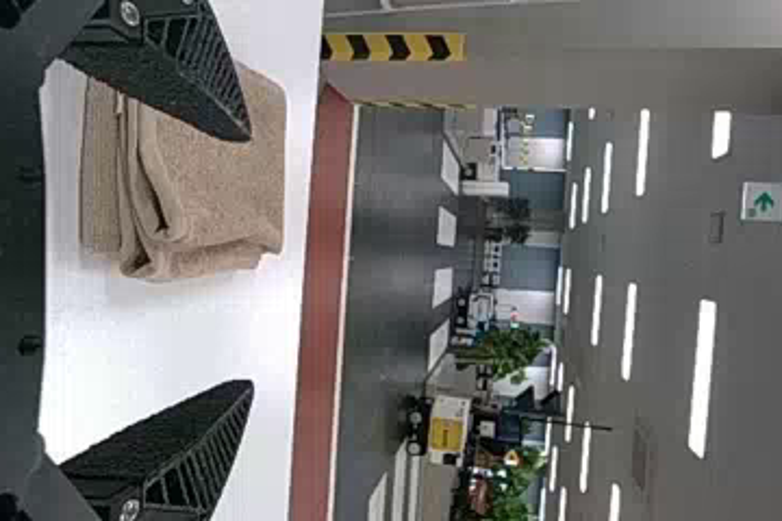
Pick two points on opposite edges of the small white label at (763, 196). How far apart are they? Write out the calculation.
Physical span ≈ 21.8 cm
Opposite edges: (763, 183), (763, 220)
Apparent span = 220 - 183 = 37 px
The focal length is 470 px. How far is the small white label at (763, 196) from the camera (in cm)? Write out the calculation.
Depth = focal length · physical span / apparent span = 470 · 21.8 / 37 = 276.9 cm
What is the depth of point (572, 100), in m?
2.630
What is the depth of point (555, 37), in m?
2.039
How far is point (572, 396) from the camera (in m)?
10.309
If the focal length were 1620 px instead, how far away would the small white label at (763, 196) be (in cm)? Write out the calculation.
Depth = focal length · physical span / apparent span = 1620 · 21.8 / 37 = 954.5 cm
